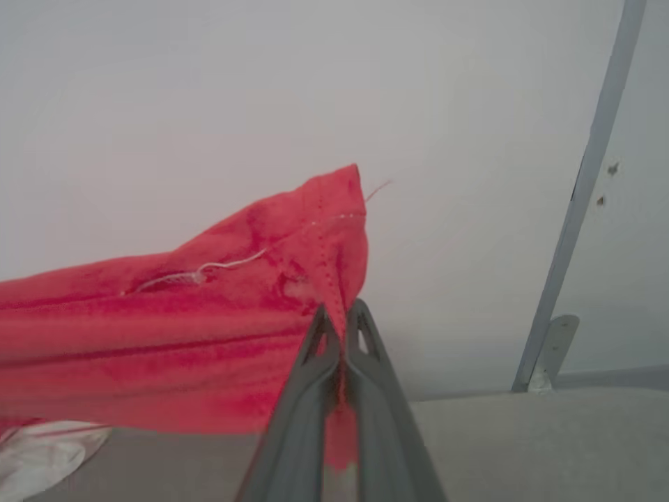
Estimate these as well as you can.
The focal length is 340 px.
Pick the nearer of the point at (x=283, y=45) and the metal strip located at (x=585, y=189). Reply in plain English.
the point at (x=283, y=45)
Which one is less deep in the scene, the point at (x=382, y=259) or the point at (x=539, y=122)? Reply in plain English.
The closer one is the point at (x=539, y=122).
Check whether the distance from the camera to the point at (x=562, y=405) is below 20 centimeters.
Nope.
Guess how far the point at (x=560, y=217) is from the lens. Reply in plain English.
It's roughly 35.8 centimeters from the lens.
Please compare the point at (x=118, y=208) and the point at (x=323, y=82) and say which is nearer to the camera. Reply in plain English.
The point at (x=323, y=82) is closest.
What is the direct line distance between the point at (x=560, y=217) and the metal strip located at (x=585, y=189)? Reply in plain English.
Around 3.5 centimeters.
